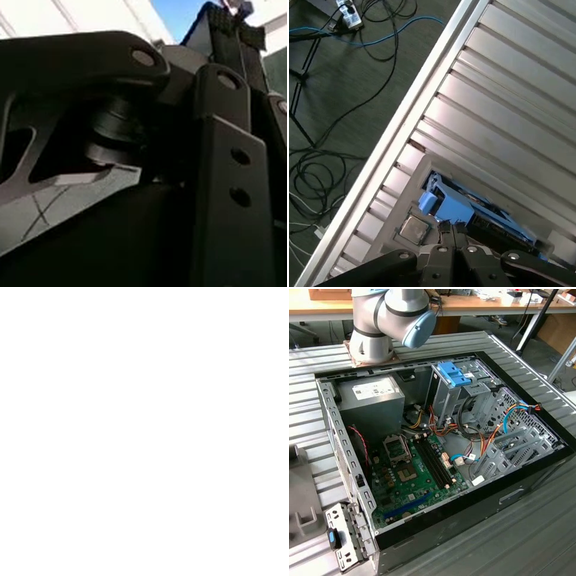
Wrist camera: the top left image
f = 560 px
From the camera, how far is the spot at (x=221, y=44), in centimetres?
about 14.6 cm
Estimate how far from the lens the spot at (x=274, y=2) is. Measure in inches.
about 13.4 in
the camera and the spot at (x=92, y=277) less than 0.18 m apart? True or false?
true
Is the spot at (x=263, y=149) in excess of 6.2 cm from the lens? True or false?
true
